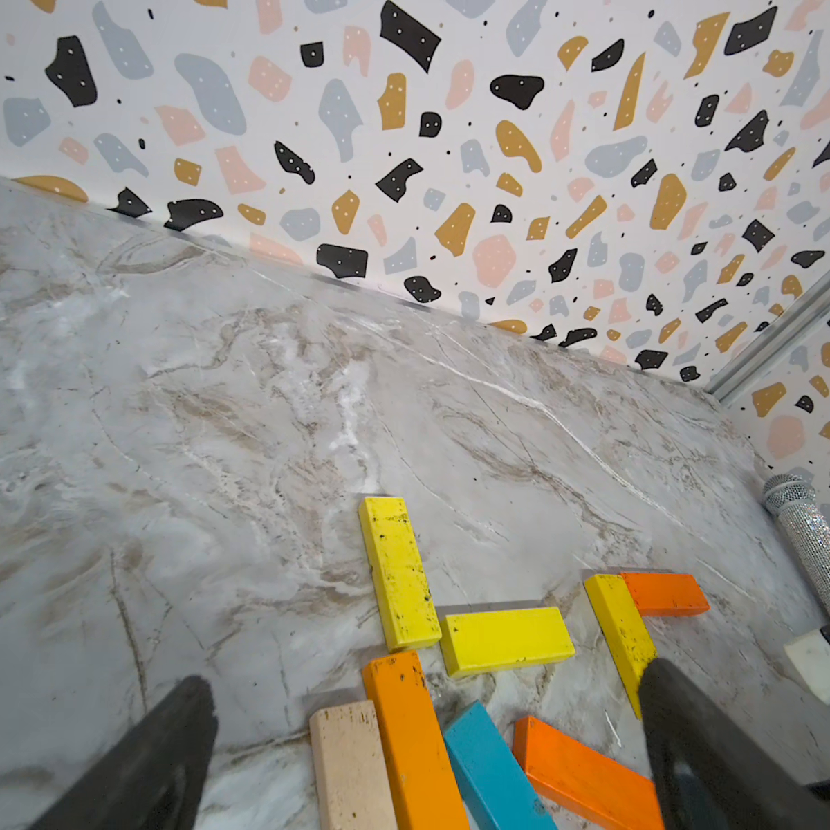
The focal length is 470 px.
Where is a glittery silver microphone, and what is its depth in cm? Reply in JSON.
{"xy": [788, 494], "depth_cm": 53.5}
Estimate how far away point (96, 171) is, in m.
0.40
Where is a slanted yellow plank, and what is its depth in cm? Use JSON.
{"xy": [632, 647], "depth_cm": 32.1}
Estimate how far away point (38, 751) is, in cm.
17.9
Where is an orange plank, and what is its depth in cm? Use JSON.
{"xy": [425, 790], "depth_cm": 21.3}
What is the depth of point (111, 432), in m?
0.27
